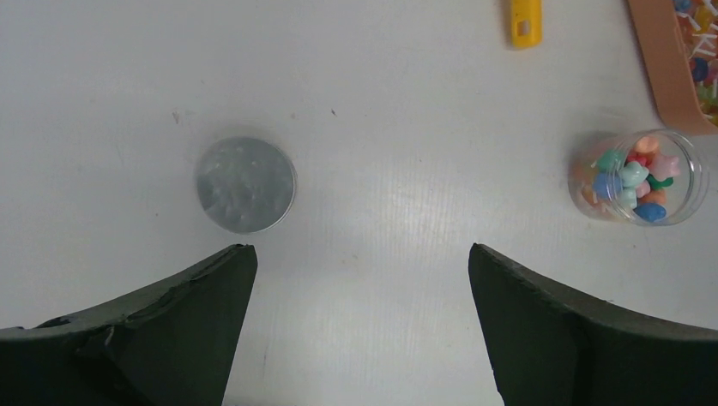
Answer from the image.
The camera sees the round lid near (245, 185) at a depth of 0.324 meters.
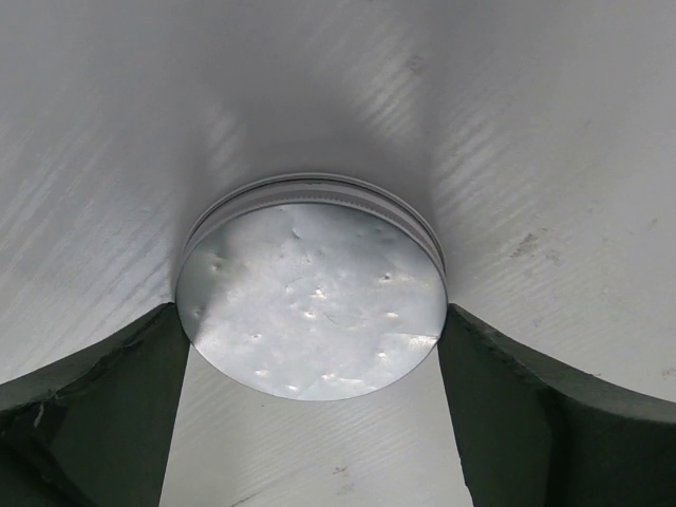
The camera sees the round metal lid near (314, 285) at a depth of 0.128 meters.
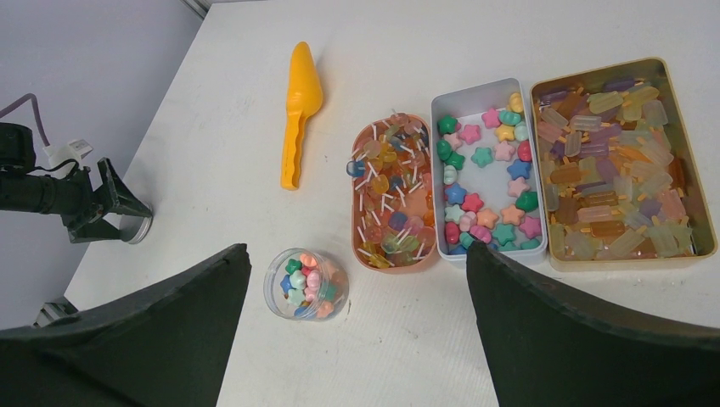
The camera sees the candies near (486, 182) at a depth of 0.415 meters.
